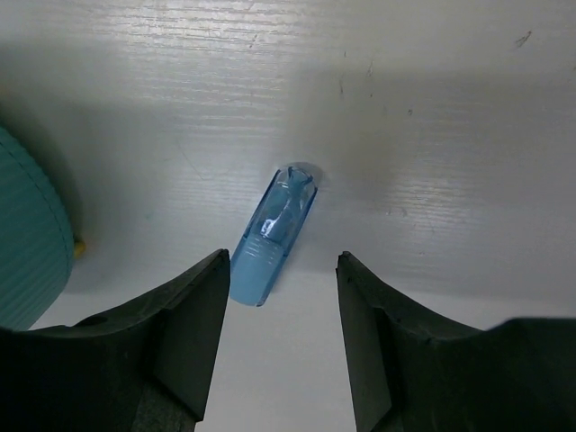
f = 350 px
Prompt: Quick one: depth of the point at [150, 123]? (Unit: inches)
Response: Its depth is about 6.3 inches.

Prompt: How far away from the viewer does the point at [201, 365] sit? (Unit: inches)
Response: 4.2 inches, roughly.

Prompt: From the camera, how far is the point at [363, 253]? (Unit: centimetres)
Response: The point at [363, 253] sits about 17.6 centimetres away.

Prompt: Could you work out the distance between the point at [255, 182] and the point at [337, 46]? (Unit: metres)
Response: My estimate is 0.069 metres.

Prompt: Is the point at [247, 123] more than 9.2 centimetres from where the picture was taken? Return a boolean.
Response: true

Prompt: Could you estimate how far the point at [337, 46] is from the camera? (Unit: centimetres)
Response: I'd say 13.1 centimetres.

